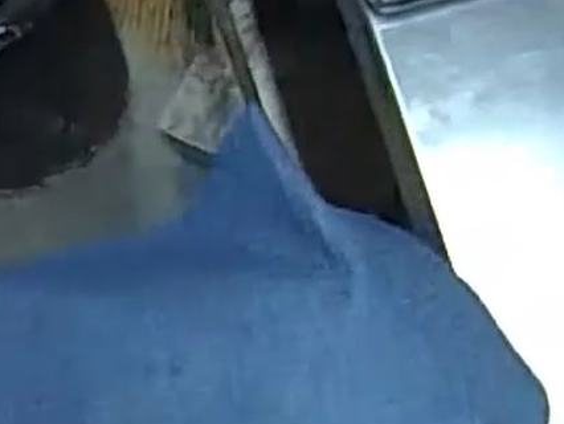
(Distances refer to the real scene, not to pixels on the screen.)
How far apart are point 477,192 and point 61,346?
18.2cm

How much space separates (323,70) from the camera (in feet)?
4.172

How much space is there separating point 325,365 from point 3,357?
0.340ft

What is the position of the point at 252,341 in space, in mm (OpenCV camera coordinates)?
(-9, 40, 327)

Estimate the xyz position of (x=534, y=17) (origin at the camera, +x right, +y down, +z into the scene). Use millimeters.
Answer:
(114, -88, 456)

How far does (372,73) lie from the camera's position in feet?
1.500

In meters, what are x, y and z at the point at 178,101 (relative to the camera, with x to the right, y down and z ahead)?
(-0.127, -0.136, 1.264)

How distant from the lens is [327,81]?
1270mm

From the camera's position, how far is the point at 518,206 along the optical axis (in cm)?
42.0

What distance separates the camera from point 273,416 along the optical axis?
0.316 m

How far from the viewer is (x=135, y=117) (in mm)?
1279

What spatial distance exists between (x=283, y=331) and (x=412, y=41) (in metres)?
0.181

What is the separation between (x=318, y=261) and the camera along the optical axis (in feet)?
1.135

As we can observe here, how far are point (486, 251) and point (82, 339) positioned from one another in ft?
0.551

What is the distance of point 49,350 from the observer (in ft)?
1.098

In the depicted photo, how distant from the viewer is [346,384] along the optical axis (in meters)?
0.320
